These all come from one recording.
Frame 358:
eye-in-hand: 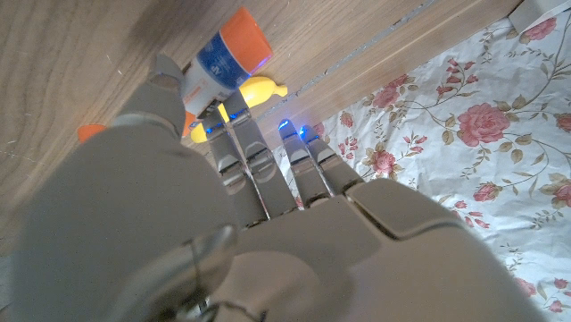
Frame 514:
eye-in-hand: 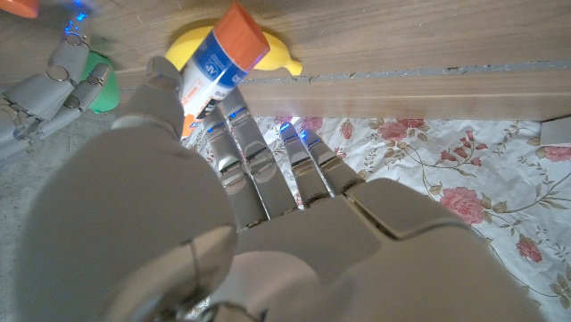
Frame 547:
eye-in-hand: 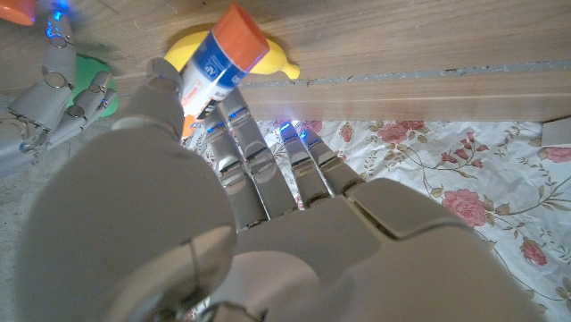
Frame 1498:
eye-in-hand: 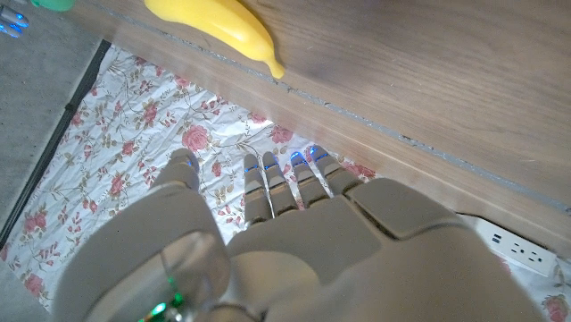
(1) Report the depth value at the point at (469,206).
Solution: 378mm
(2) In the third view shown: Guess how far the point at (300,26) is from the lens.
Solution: 179mm
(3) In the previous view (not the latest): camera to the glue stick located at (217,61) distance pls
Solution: 107mm
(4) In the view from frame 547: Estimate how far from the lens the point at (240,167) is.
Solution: 121mm
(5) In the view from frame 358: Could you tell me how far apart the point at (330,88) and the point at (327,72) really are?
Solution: 71mm
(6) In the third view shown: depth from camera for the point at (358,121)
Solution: 517mm
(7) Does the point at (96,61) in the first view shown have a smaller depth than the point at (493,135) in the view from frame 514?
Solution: yes
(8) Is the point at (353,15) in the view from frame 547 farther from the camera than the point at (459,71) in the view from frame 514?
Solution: no
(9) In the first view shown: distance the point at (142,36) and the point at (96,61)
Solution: 43mm
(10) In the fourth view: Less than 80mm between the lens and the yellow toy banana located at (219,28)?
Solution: no
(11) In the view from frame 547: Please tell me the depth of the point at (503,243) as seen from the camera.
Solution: 379mm
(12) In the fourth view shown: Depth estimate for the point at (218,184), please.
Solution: 579mm
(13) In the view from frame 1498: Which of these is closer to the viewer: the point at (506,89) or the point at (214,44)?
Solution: the point at (506,89)
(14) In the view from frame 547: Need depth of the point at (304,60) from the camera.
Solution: 238mm
